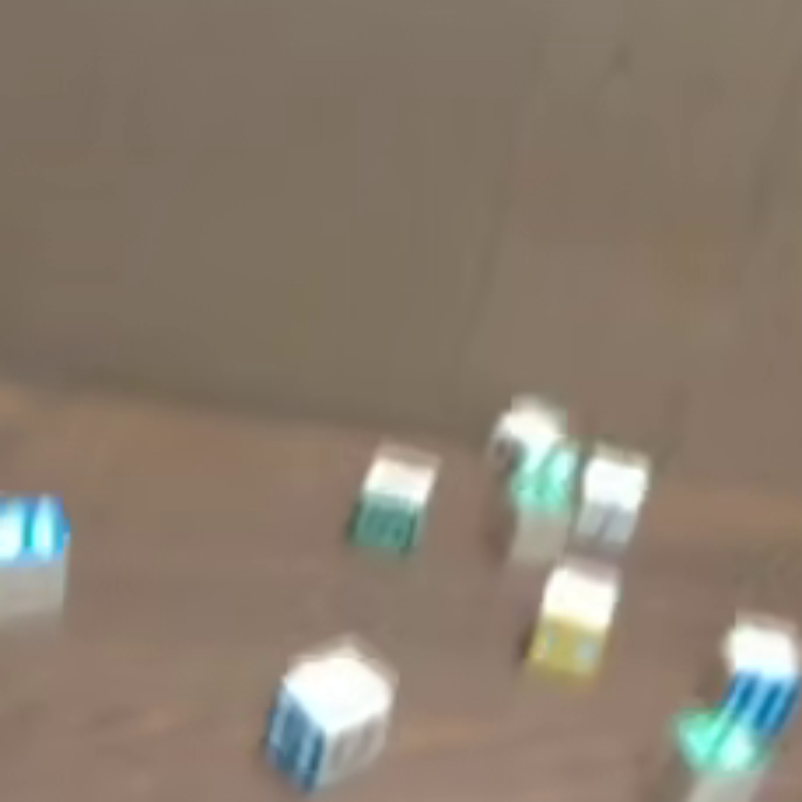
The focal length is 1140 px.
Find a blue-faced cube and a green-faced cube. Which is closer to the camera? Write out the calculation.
Blue-faced cube: pixel (337, 695), depth ≈ 39.9 cm
Green-faced cube: pixel (397, 485), depth ≈ 54.4 cm
Compare the depths: 39.9 < 54.4
Closer: blue-faced cube
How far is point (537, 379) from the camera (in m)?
0.674
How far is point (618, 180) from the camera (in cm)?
62.0
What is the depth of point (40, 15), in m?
0.533
